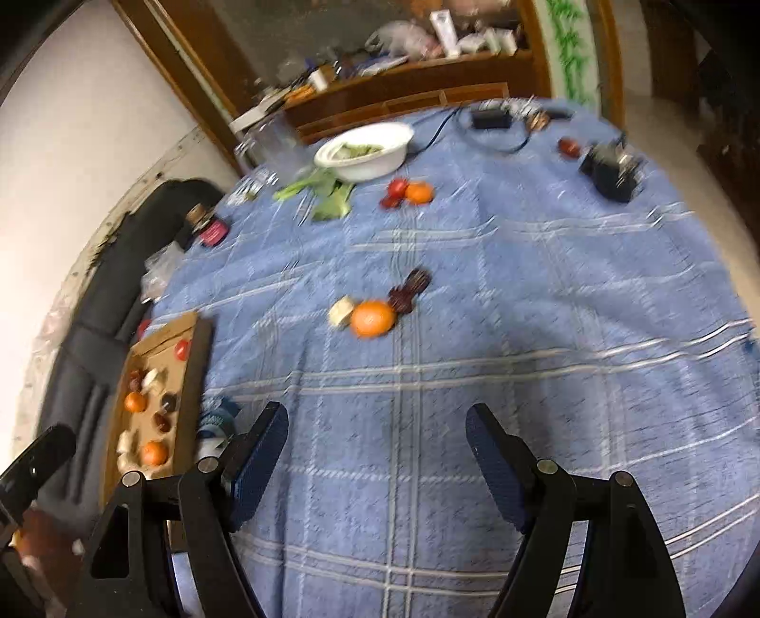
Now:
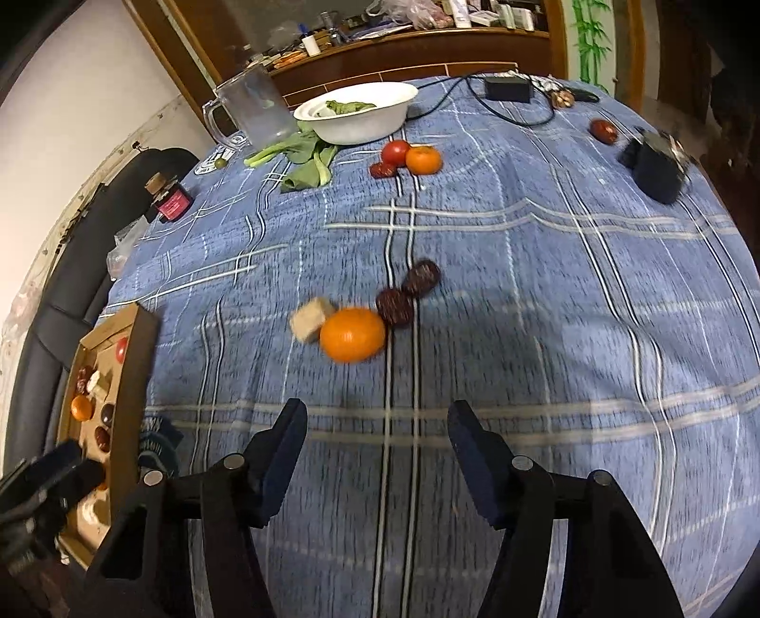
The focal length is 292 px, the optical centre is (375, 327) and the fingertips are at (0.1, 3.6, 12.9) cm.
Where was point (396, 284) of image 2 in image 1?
[401, 285]
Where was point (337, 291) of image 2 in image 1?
[361, 292]
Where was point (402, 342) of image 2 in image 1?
[407, 322]
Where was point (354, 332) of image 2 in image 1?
[373, 315]
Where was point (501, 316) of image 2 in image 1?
[475, 300]
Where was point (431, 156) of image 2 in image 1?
[425, 189]
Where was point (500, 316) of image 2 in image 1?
[474, 301]
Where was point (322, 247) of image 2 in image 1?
[349, 262]
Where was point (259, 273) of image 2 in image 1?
[302, 283]
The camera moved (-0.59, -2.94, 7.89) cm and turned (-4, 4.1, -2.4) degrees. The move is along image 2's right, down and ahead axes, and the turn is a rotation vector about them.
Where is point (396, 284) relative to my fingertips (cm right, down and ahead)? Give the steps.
Same point in image 1: (401, 285)
Lens distortion: small
With the camera's turn undone = (401, 285) rotated by (4, -4.1, 2.4) degrees = (382, 265)
Parallax in y = 265 - 284 = -19 px
Pixels from centre = 265 - 327 = -62 px
Depth = (focal length · move down - pixels from centre · move ahead) / parallax = (292 · (-2.94) - (-62) · 7.89) / (-19) = (-858.48 - (-489.18)) / (-19) = -369.3 / (-19) = 19.4 cm
Right of the camera = (x - centre x) · depth / focal length = (396 - 375) · 19.4 / 292 = 1.4 cm
Down from the camera = (y - centre y) · depth / focal length = (284 - 327) · 19.4 / 292 = -2.9 cm
Offset = (right, down, depth) - fingertips = (1.4, -2.9, 19.4) - (0.1, 3.6, 12.9) = (1.3, -6.5, 6.5) cm
Between the fingers? no
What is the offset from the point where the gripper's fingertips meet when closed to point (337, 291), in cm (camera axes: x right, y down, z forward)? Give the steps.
Same point in image 1: (361, 292)
Lens distortion: small
With the camera's turn undone = (361, 292) rotated by (4, -4.1, 2.4) degrees = (342, 270)
Parallax in y = 270 - 291 = -21 px
Pixels from centre = 270 - 327 = -57 px
Depth = (focal length · move down - pixels from centre · move ahead) / parallax = (292 · (-2.94) - (-57) · 7.89) / (-21) = (-858.48 - (-449.73)) / (-21) = -408.75 / (-21) = 19.5 cm
Right of the camera = (x - centre x) · depth / focal length = (337 - 375) · 19.5 / 292 = -2.5 cm
Down from the camera = (y - centre y) · depth / focal length = (291 - 327) · 19.5 / 292 = -2.4 cm
Offset = (right, down, depth) - fingertips = (-2.5, -2.4, 19.5) - (0.1, 3.6, 12.9) = (-2.6, -6.0, 6.6) cm
Between the fingers? no
